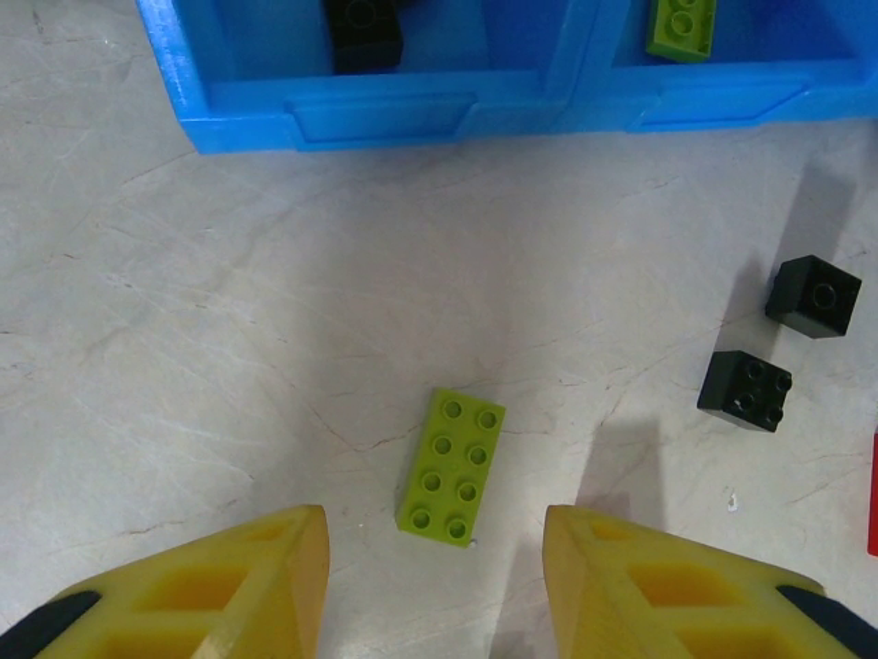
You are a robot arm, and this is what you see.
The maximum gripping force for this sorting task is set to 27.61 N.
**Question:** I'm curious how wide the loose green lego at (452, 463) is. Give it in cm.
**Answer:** My estimate is 3.3 cm.

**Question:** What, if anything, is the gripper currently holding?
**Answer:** Nothing

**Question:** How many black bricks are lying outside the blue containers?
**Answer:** Two black bricks

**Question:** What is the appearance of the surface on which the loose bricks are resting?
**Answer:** The surface is pale grey and marked with fine scratches and vein-like lines.

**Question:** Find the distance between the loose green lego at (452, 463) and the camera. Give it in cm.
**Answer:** That's 23.2 cm.

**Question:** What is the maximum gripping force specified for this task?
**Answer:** The maximum gripping force is specified as 27.61 N.

